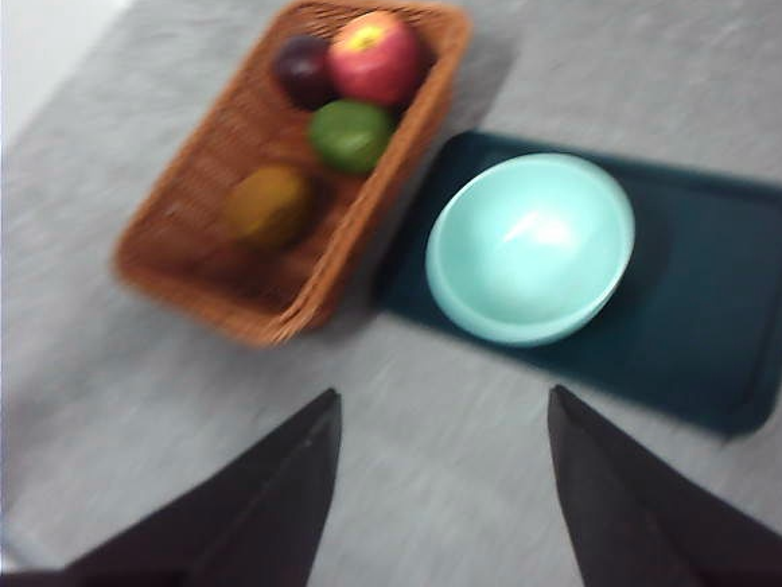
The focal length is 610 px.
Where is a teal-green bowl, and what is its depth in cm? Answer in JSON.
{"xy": [530, 244], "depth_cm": 42.0}
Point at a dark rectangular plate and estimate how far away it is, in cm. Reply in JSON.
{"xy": [689, 341], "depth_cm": 36.4}
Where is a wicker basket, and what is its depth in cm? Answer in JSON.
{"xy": [178, 253], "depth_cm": 49.9}
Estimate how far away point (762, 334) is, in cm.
35.3
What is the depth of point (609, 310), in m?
0.389
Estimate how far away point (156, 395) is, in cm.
46.9
